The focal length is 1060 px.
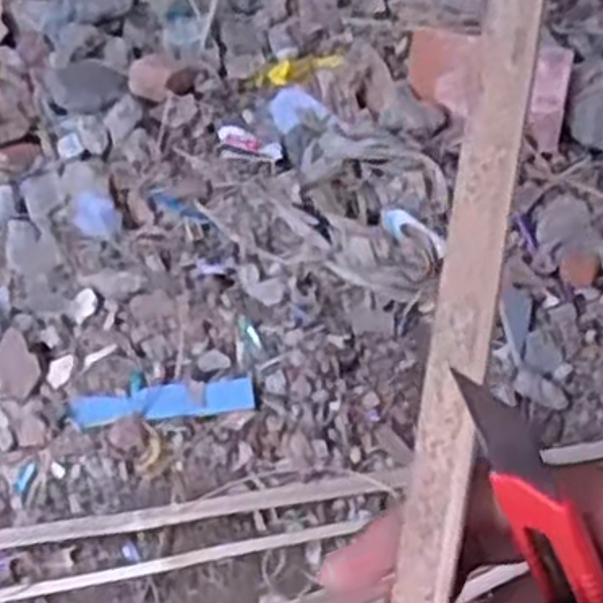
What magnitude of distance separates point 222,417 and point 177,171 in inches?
13.05

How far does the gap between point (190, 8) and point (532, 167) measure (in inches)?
21.08

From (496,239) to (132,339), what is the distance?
94.5 centimetres

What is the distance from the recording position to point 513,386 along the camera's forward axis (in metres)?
1.11

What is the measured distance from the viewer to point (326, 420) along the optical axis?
3.673 feet

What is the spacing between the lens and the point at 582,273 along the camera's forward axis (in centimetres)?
119.9

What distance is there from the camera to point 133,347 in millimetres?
1177

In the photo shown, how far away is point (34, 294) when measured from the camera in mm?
1196

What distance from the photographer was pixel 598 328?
1174 millimetres

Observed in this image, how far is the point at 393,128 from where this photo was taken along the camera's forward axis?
4.211 ft

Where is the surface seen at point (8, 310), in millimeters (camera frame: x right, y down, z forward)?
(-323, 11, 1186)

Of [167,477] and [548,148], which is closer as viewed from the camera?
[167,477]

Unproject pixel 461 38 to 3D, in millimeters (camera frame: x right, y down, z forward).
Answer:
(201, -328, 1356)

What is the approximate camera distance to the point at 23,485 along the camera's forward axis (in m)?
1.08

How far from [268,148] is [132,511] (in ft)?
1.60

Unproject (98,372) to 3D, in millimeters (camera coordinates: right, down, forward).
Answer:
(-221, 77, 1159)

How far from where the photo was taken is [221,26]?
4.887 feet

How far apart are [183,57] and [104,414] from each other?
570 mm

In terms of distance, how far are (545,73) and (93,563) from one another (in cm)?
74.4

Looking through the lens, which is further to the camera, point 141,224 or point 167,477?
point 141,224
